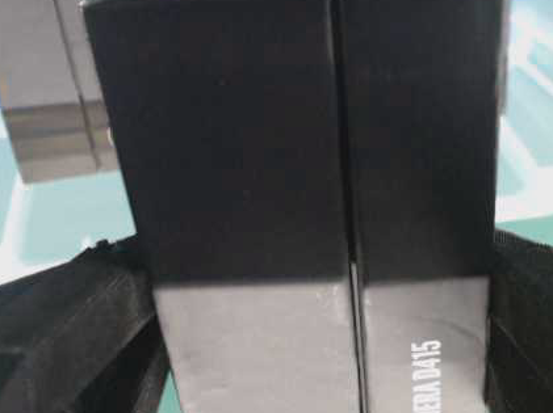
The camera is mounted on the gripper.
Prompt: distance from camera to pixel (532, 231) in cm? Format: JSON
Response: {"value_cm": 54.1}

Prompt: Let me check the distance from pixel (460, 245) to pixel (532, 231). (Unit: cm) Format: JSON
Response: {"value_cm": 43.9}

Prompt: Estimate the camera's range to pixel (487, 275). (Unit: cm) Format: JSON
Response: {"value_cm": 12.9}

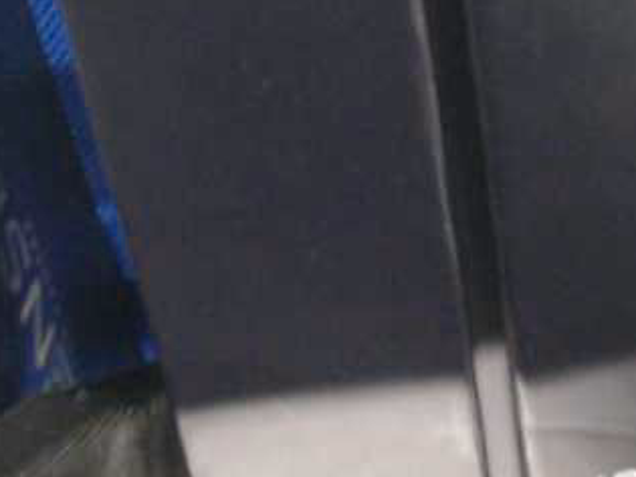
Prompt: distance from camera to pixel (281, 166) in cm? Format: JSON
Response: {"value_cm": 11.7}

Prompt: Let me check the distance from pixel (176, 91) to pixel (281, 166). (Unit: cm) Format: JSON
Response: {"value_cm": 1.1}

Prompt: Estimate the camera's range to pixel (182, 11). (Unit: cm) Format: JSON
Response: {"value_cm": 11.1}

